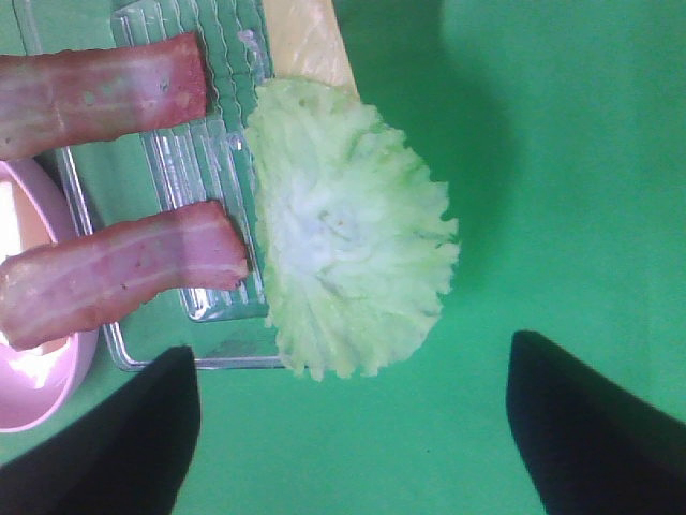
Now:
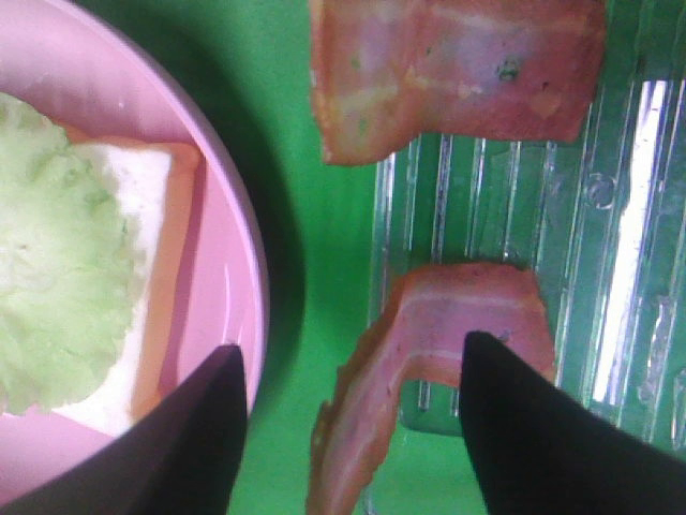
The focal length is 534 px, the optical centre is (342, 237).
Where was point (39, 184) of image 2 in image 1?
out of view
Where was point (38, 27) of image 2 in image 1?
out of view
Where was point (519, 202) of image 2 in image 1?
[202, 160]
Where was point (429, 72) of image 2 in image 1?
[113, 100]
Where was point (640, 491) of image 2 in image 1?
on the gripper
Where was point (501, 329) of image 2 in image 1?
[212, 242]
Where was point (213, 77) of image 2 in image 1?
hidden
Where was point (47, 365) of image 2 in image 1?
out of view
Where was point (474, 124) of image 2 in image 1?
[157, 121]
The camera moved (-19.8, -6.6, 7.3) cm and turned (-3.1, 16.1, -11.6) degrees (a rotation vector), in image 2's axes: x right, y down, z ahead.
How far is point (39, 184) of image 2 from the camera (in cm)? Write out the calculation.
Match in image 1: out of view, so can't triangulate
Estimated depth ≈ 17.5 cm
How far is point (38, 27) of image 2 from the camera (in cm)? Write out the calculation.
Match in image 1: out of view, so can't triangulate
Estimated depth ≈ 18.3 cm
